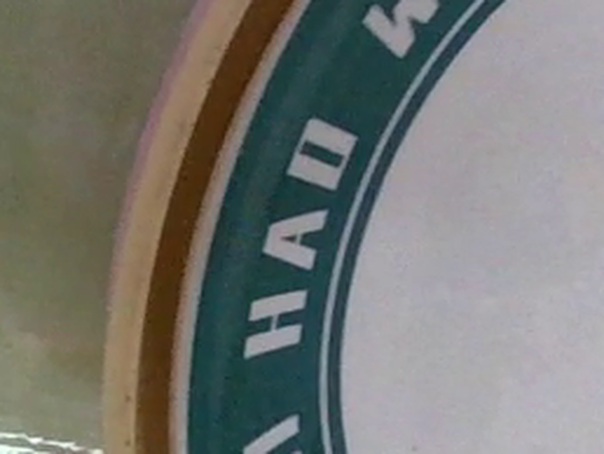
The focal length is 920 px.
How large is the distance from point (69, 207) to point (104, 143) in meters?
0.010

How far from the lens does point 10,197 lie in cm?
13.2

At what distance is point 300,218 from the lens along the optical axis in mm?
112

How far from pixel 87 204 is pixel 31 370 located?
0.087ft

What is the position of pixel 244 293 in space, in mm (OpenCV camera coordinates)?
(-7, 8, 109)

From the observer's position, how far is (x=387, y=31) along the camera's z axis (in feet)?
0.363

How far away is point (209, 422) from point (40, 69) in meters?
0.054

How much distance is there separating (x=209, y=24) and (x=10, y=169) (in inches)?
1.86

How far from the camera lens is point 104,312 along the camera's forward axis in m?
0.141

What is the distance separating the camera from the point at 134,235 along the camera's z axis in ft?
0.329

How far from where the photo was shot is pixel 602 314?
0.153m

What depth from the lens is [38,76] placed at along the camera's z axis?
12.9 centimetres

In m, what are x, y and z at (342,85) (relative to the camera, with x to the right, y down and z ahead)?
(0.005, -0.017, 0.109)

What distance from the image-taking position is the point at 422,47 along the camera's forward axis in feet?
0.381

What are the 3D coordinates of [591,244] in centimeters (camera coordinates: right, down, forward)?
(4.8, 0.3, 14.9)

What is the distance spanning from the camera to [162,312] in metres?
0.104

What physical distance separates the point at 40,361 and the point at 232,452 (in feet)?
0.131
